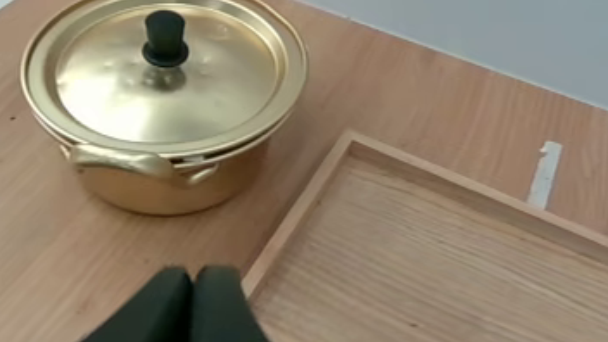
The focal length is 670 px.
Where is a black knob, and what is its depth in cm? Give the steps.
Location: (166, 50)
Edge pixels: (164, 11), (164, 66)
Apparent size = 66 − 11 = 55 px
True size ≈ 3.3 cm
Depth = focal length × true size / apparent size = 670 × 3.3 / 55 = 40.2 cm
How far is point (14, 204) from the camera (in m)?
0.411
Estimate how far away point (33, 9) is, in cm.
56.0
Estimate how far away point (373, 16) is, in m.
0.564
